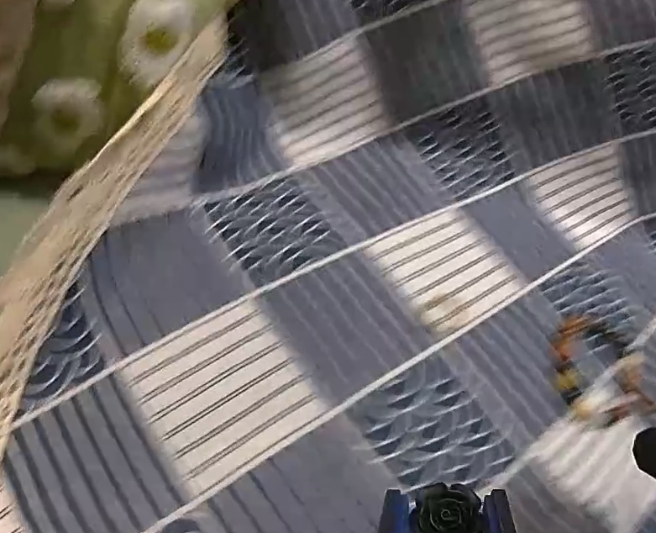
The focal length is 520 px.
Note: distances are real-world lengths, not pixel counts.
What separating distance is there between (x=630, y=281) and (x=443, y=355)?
17.8cm

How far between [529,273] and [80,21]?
0.300m

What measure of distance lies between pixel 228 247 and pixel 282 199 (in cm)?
5.0

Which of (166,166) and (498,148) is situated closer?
(166,166)

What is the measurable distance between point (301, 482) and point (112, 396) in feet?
0.308

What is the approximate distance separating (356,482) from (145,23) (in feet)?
0.771

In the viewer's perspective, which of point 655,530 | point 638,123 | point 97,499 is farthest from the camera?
point 638,123

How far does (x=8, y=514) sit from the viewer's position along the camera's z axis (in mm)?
173

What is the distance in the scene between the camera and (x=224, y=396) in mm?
226

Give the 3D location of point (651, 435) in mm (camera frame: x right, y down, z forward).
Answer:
(124, 62, 164)

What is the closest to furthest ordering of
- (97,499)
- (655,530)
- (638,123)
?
(97,499)
(655,530)
(638,123)

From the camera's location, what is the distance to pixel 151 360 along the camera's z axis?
0.231m

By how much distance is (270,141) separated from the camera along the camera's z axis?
1.116 ft

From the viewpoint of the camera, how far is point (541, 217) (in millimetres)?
354

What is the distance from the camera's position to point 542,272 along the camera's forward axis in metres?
0.318

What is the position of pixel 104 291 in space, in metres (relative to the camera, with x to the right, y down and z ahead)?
(-0.113, 0.007, 0.245)

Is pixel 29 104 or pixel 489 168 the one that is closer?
pixel 29 104

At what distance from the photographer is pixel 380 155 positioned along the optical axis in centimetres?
35.4

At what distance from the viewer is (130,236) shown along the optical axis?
26.2 cm

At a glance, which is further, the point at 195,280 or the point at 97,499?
the point at 195,280

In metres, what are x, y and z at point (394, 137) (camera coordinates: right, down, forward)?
(0.043, -0.091, 0.356)

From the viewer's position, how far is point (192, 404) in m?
0.222

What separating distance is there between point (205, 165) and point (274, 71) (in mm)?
83
